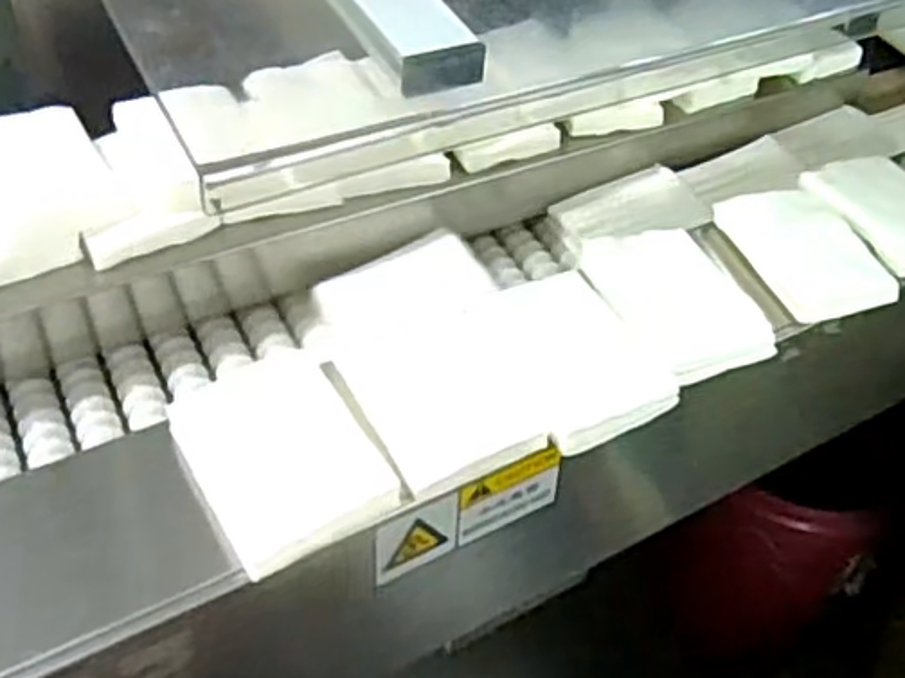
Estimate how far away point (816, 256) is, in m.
0.612
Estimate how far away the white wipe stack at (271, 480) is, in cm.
47.3
